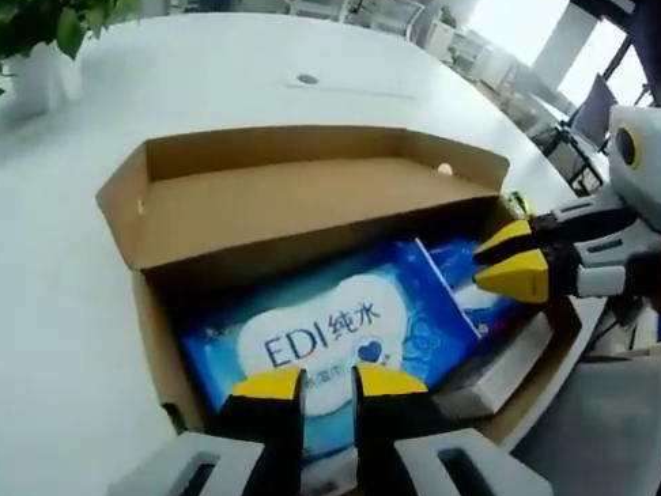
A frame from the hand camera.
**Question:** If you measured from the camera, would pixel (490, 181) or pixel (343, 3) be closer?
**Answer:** Pixel (490, 181).

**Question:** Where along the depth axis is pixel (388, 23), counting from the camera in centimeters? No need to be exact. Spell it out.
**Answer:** Two hundred twenty-nine centimetres.

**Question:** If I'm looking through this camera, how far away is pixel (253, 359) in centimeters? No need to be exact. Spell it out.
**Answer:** Sixteen centimetres.

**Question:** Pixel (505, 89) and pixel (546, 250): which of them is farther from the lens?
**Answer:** Pixel (505, 89).

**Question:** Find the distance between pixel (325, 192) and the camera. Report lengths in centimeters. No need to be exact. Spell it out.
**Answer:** Twenty-one centimetres.

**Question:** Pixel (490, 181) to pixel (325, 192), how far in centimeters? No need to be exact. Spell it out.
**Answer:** Seventeen centimetres.

